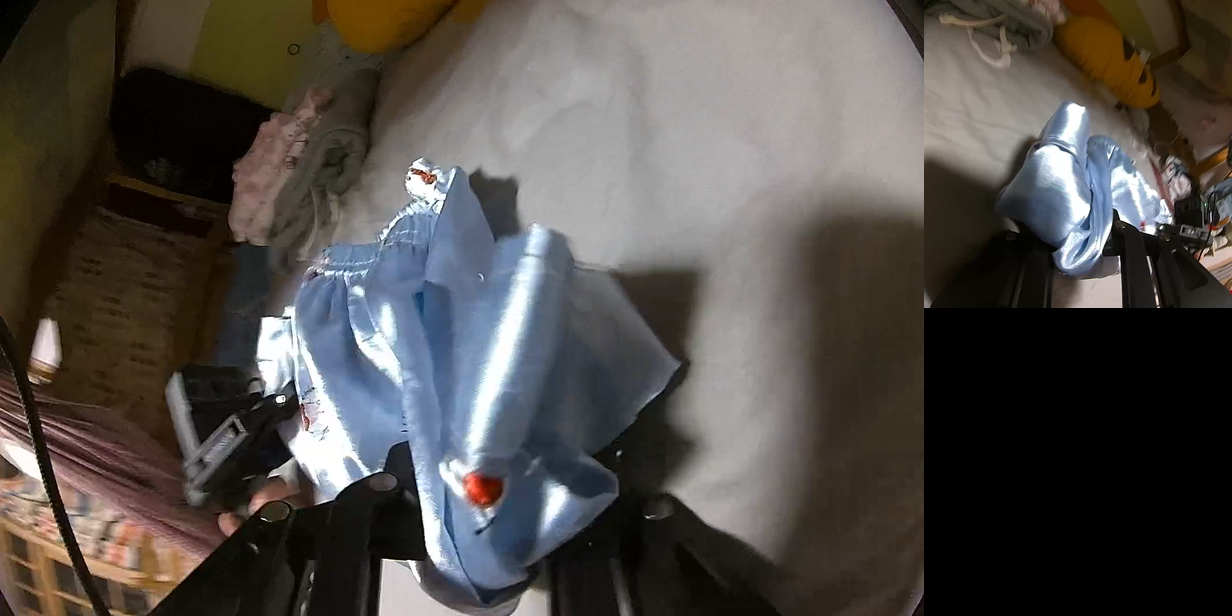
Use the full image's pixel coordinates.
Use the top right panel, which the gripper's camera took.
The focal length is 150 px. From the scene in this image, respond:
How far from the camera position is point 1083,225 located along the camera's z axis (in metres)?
0.074

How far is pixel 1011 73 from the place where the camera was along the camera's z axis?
0.490 feet

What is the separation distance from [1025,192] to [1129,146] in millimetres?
381

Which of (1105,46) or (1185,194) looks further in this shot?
(1185,194)

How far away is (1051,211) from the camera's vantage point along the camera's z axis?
2.65 inches

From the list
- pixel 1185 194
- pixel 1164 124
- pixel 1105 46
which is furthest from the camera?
pixel 1164 124

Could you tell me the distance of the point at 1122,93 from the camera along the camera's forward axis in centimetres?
58.2

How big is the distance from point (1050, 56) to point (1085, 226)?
1.137ft

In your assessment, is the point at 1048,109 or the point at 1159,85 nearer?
the point at 1048,109

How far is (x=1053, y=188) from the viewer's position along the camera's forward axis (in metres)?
0.071

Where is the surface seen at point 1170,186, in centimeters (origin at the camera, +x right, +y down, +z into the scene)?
(46.6, 16.3, 61.7)

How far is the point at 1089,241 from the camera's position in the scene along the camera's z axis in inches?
2.67

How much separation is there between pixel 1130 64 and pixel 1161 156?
618mm

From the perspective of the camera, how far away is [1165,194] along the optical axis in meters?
0.520

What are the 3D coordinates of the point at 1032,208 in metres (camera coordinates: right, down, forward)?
(-0.024, 0.028, 0.069)

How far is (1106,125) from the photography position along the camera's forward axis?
0.328 meters

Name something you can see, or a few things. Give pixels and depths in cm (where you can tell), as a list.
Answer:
- yellow plush pillow (1110, 61): 38.3 cm
- white bed sheet (956, 99)

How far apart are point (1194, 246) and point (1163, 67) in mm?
1421
